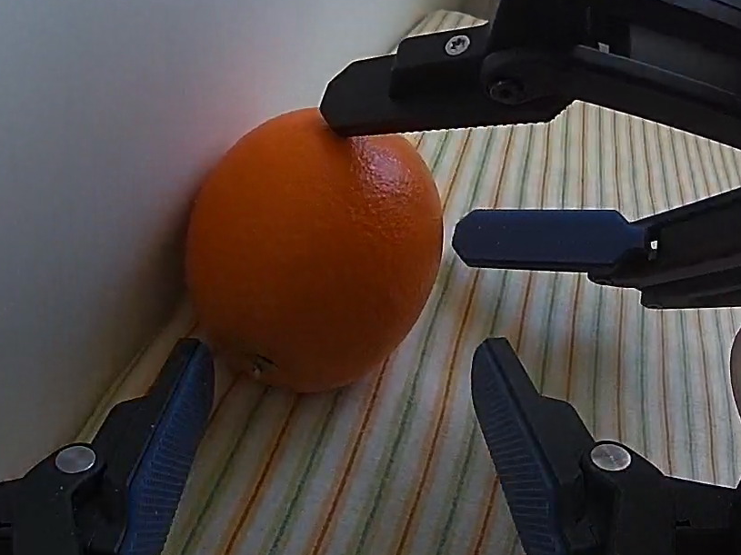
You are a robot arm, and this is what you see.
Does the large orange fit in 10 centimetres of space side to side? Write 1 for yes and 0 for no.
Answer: 1
